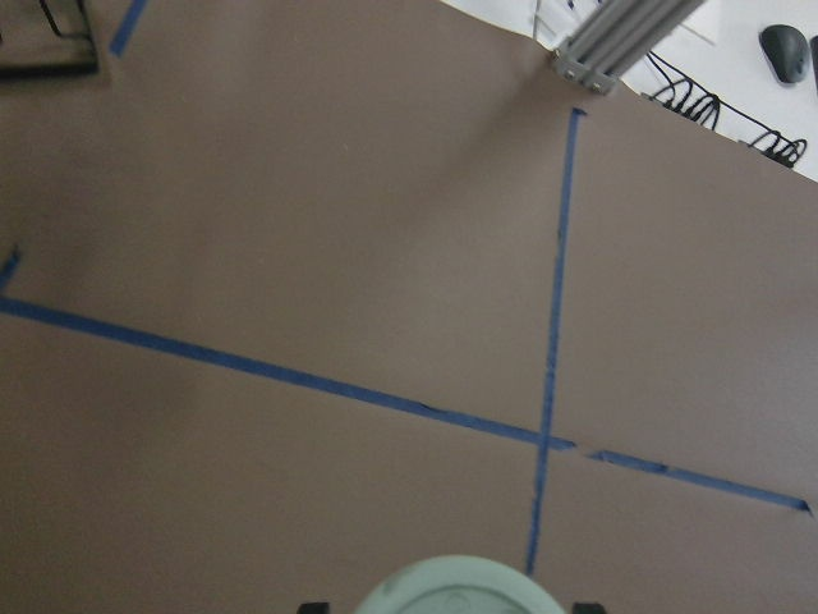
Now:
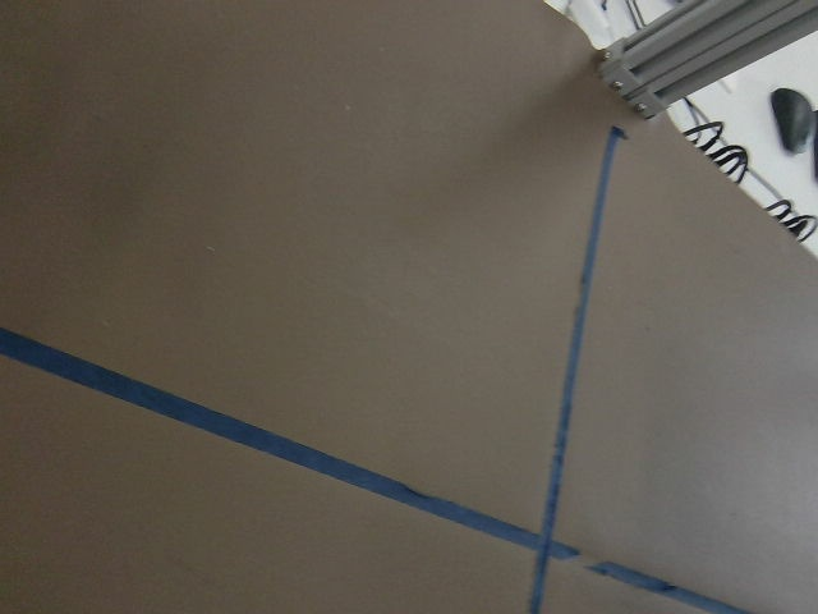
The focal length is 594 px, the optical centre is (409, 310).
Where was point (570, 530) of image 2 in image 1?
[567, 428]
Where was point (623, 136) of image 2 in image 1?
[583, 114]
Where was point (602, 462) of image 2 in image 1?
[590, 375]
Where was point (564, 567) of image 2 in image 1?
[563, 456]
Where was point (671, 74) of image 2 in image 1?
[610, 57]
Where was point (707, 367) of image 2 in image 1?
[686, 291]
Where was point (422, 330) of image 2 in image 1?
[425, 292]
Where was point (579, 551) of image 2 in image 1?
[576, 444]
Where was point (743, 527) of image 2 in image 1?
[736, 420]
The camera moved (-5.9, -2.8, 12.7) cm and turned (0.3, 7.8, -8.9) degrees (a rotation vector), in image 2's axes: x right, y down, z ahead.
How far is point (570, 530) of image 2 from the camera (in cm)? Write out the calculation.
Same point in image 1: (567, 428)
Lens distortion: small
With the camera's turn undone = (567, 428) rotated by (-0.3, -7.8, 8.9) degrees = (464, 445)
Shift in x = 464 - 570 = -106 px
Pixels from centre = 464 - 409 = 55 px
Depth = (focal length * move right - pixels from centre * move ahead) / shift = (594 * (-5.9) - 55 * 12.7) / (-106) = (-3504.6 - 698.5) / (-106) = -4203.1 / (-106) = 39.7 cm
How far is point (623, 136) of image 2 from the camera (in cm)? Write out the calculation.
Same point in image 1: (583, 114)
Lens distortion: small
With the camera's turn undone = (583, 114) rotated by (-0.3, -7.8, 8.9) degrees = (525, 146)
Shift in x = 525 - 623 = -98 px
Pixels from centre = 525 - 409 = 116 px
Depth = (focal length * move right - pixels from centre * move ahead) / shift = (594 * (-5.9) - 116 * 12.7) / (-98) = (-3504.6 - 1473.2) / (-98) = -4977.8 / (-98) = 50.8 cm
